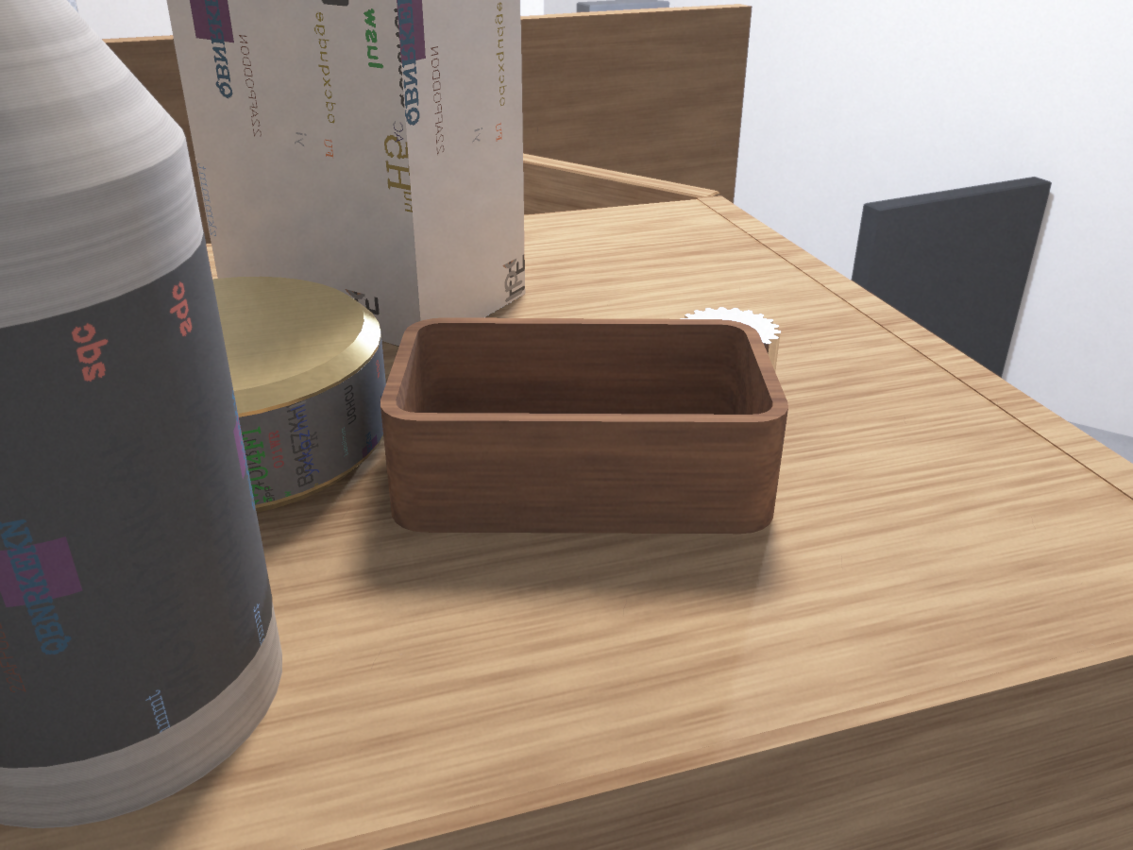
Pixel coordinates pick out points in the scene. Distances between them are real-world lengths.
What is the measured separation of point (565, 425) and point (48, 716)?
118mm

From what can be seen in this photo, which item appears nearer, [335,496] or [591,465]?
[591,465]

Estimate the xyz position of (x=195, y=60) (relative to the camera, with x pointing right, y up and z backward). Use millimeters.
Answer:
(-124, 122, -323)

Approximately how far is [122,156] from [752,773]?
14.9 centimetres

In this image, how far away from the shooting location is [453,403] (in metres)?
0.284

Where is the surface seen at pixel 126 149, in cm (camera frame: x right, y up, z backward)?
(-6.0, 3.8, -13.2)

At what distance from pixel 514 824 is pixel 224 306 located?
170 mm

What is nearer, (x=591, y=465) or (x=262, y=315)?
(x=591, y=465)

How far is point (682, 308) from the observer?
36.2cm

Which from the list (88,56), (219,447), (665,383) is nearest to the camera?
(88,56)

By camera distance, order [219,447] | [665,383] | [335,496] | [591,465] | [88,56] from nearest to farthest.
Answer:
[88,56]
[219,447]
[591,465]
[335,496]
[665,383]

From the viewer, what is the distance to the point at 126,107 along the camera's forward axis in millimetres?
135

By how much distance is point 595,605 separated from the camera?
0.708ft

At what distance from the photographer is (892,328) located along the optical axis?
34.7cm

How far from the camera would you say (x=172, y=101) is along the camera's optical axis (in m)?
0.726

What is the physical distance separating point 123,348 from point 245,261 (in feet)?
0.756

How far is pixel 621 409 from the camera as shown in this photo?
0.935 ft

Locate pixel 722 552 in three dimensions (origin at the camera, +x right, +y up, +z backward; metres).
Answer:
(0.038, -0.031, -0.233)

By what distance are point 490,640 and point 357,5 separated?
188 mm

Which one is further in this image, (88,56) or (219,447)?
(219,447)

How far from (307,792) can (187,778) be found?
22mm

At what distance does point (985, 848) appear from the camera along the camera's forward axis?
224 mm

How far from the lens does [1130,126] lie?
2470mm
